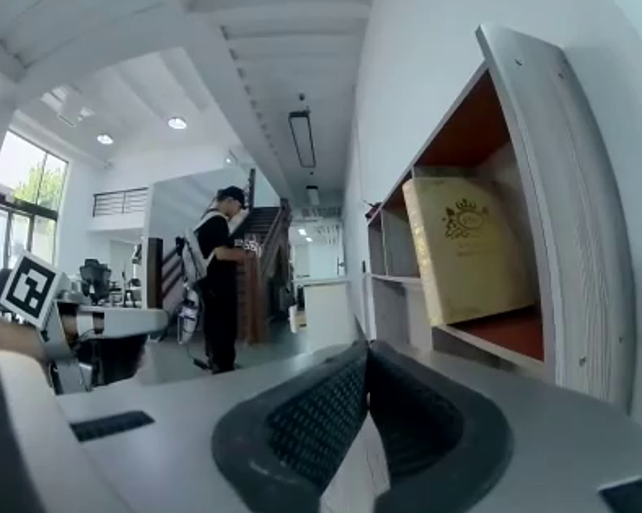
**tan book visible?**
Yes.

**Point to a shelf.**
(562, 210)

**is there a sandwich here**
No.

